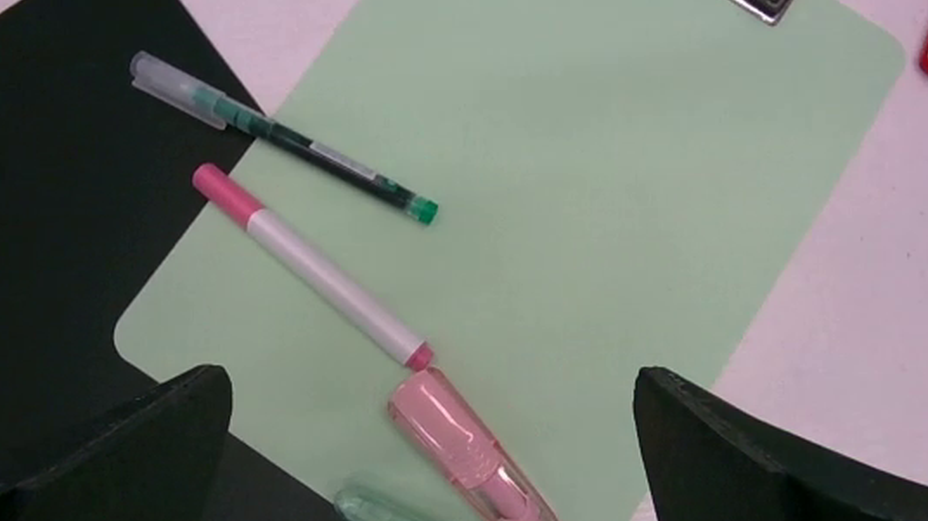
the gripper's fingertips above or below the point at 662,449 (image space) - Above.
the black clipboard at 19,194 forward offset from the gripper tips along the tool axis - 13 centimeters.
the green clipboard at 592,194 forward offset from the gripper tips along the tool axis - 14 centimeters.
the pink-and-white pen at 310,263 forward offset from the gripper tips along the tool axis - 11 centimeters.
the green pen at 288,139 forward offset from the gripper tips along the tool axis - 15 centimeters.
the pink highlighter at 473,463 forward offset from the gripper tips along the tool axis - 4 centimeters.
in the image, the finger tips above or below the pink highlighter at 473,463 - Above.
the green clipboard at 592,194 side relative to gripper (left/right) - Right.
